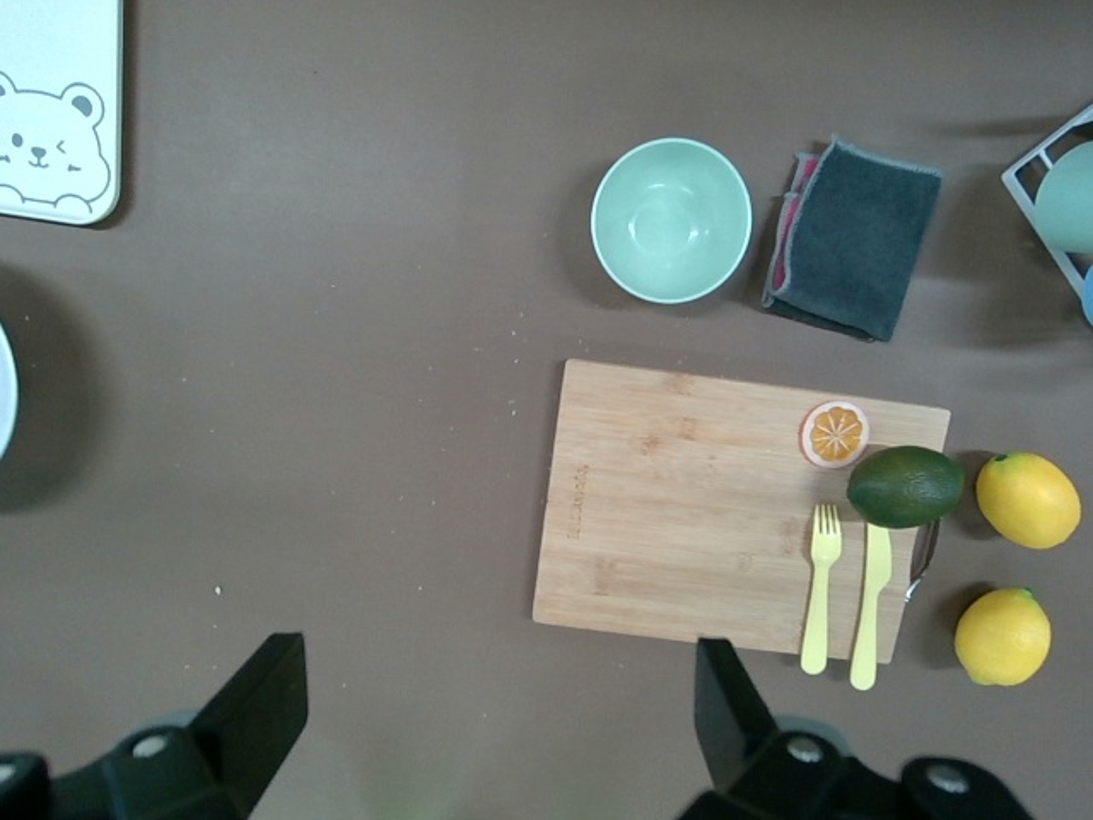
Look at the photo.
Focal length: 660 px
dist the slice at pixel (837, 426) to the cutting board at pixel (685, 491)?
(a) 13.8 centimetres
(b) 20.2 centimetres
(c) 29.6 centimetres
(a)
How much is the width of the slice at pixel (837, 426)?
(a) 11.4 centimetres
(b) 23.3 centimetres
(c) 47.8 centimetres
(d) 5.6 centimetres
(d)
